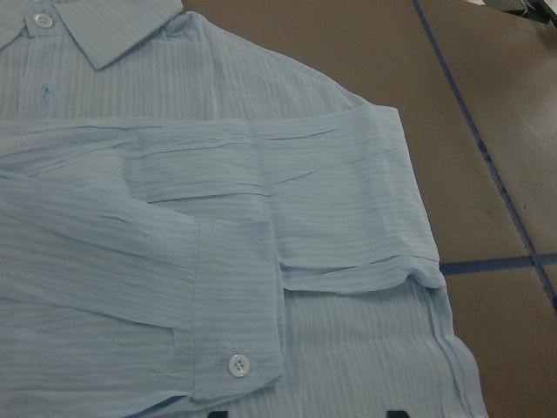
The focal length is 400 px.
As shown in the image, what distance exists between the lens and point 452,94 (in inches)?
18.06

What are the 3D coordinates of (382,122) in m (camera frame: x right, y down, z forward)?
(0.097, -0.083, 0.377)

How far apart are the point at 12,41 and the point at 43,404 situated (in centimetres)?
24.0

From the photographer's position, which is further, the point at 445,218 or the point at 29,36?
the point at 445,218

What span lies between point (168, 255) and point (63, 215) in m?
0.06

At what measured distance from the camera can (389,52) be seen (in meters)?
0.45

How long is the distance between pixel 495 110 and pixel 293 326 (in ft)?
1.25

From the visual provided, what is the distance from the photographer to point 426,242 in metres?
0.31

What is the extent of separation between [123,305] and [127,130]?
12.5cm

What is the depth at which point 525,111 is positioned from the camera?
19.84 inches

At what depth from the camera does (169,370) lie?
0.721 feet

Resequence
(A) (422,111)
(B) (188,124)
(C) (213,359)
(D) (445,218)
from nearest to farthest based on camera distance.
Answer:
(C) (213,359), (B) (188,124), (D) (445,218), (A) (422,111)

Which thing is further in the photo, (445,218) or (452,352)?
(445,218)

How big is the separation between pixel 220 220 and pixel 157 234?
0.05 m

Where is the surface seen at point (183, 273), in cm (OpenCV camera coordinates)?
(-5.7, 3.7, 24.3)

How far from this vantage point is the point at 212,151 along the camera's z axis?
30.0cm

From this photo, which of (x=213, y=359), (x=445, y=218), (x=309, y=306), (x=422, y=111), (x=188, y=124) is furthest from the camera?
(x=422, y=111)

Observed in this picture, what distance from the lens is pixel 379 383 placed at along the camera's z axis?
0.26 metres

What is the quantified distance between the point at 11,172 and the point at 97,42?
0.13m

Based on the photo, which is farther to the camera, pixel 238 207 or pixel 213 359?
pixel 238 207

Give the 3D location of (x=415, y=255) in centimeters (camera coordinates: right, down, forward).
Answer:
(10.0, 3.2, 29.8)

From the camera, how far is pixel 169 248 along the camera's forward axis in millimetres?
243

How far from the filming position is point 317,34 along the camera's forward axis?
1.365 ft
